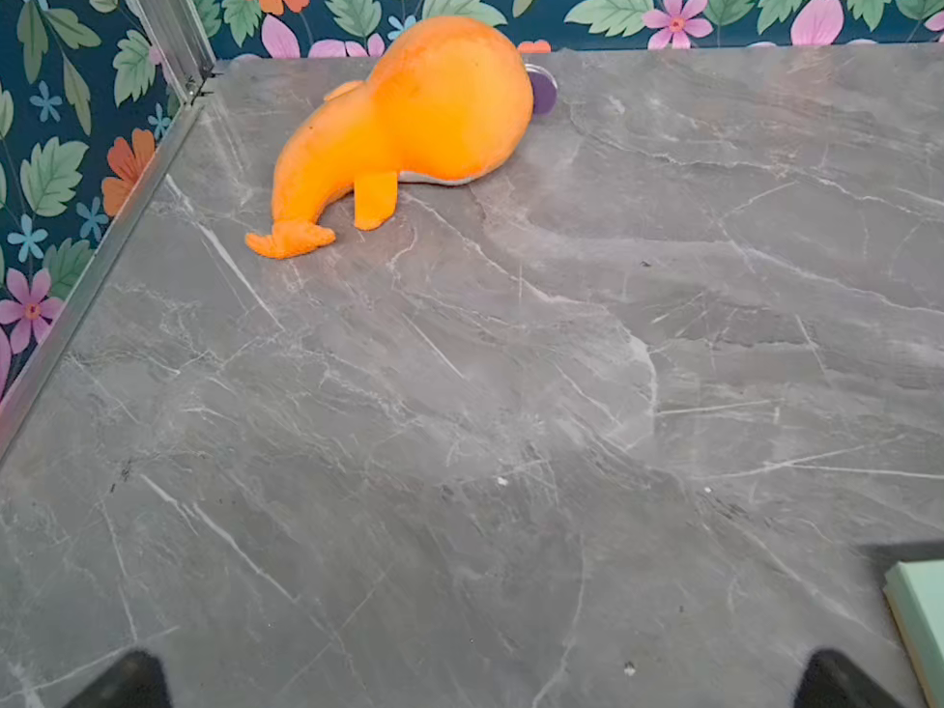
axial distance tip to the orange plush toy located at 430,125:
38 cm.
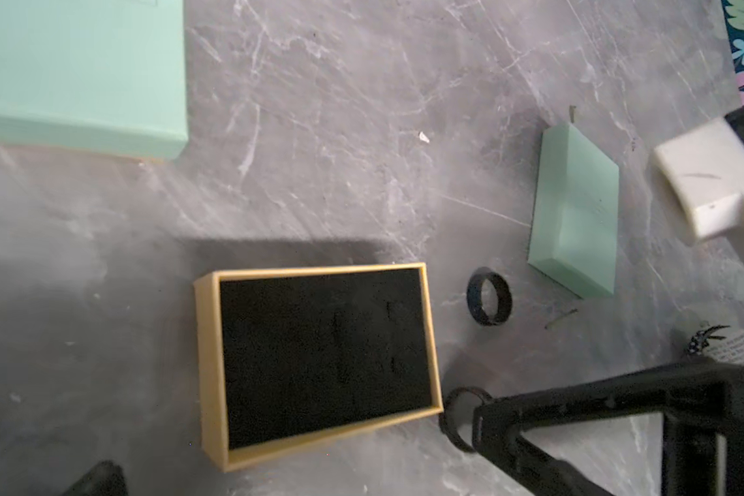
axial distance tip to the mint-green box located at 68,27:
6 cm.
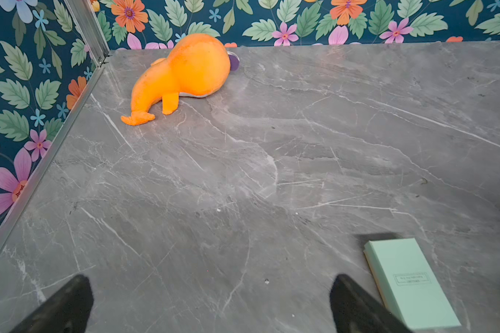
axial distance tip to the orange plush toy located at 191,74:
38 cm.
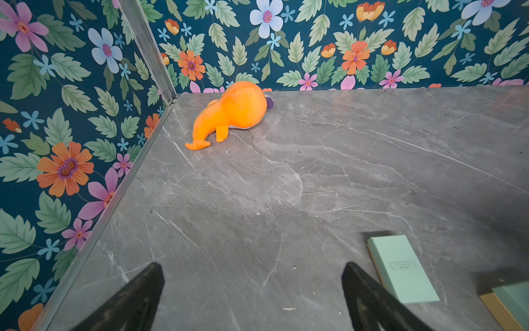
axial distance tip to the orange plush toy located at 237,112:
38 cm.
